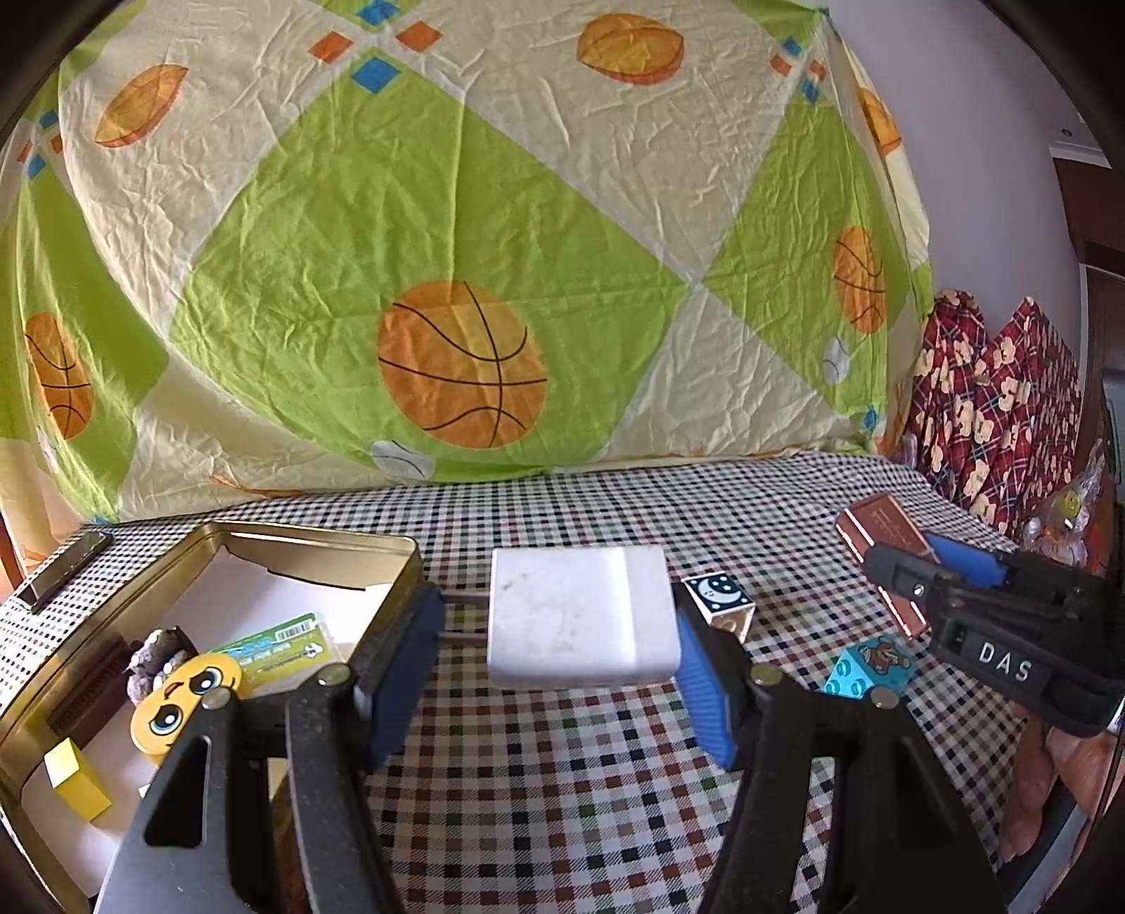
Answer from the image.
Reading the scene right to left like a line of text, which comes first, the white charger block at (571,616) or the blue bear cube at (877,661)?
The blue bear cube.
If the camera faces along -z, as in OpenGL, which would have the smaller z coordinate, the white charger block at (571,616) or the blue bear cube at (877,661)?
The blue bear cube.
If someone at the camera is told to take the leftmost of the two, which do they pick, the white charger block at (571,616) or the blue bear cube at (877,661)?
The white charger block.
